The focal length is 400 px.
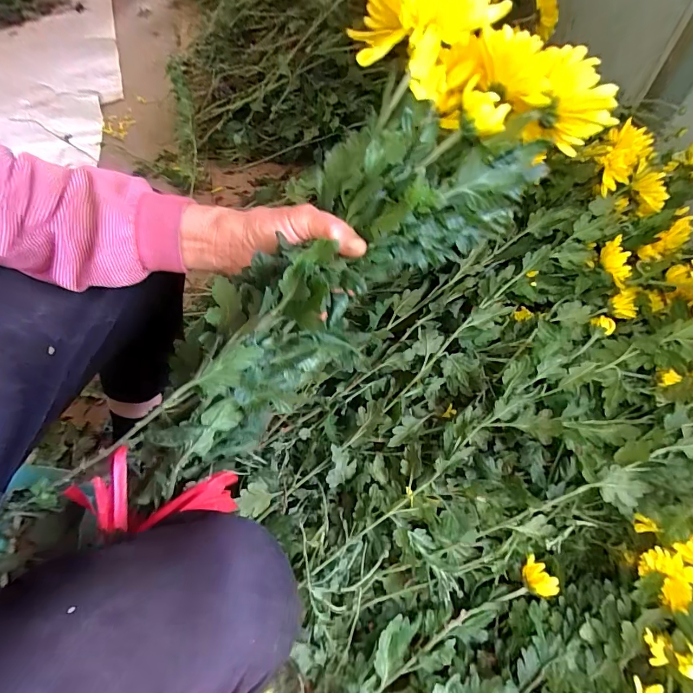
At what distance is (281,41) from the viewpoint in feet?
3.02

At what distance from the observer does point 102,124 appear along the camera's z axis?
1.32 meters

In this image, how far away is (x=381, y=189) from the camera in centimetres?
29.4

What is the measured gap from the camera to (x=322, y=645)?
526mm

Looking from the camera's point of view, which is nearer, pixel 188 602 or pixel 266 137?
pixel 188 602

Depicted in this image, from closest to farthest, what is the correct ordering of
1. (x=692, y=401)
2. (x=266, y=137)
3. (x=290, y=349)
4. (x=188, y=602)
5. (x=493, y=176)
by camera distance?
(x=188, y=602) → (x=493, y=176) → (x=290, y=349) → (x=692, y=401) → (x=266, y=137)

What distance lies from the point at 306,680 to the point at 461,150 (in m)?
0.62

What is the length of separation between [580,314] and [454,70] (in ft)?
1.33

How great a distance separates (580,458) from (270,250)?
1.579ft

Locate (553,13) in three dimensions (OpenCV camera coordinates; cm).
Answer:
(44.8, -71.9, 84.4)

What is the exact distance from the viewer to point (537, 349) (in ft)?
1.85

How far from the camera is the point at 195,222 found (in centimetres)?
32.8

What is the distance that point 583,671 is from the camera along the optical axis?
1.495ft

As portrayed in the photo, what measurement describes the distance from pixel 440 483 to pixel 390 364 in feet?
0.60

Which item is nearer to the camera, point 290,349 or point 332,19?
point 290,349

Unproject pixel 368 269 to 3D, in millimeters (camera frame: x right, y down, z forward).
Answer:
(17, -58, 300)

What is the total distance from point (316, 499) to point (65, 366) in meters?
0.36

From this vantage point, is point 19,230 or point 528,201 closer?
point 19,230

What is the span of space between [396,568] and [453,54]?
595 mm

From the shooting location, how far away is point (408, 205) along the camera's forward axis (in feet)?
0.94

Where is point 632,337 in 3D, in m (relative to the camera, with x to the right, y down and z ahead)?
(0.405, -0.014, 0.559)

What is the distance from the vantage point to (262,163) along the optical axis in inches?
42.38

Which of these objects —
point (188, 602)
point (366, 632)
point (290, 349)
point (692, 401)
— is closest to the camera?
point (188, 602)
